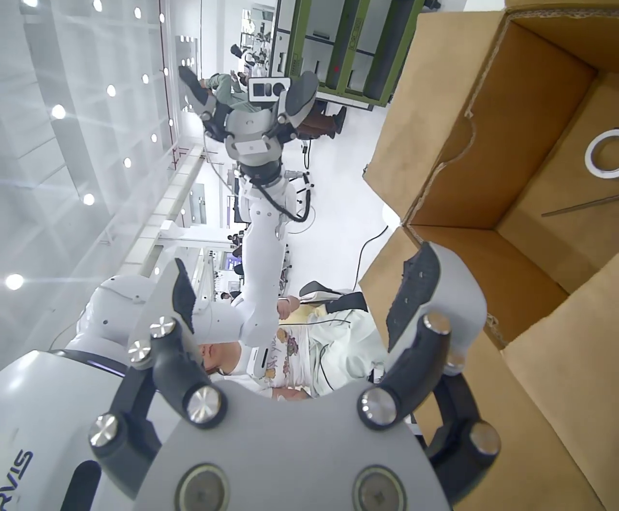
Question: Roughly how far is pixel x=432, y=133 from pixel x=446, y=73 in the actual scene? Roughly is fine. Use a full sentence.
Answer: The 3D distance between pixel x=432, y=133 and pixel x=446, y=73 comes to 6 cm.

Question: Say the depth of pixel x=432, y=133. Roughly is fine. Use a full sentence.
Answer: The distance between the lens and pixel x=432, y=133 is 26 cm.

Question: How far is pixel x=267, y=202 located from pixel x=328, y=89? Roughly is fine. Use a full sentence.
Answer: A string stretched from pixel x=267, y=202 to pixel x=328, y=89 would measure 153 cm.

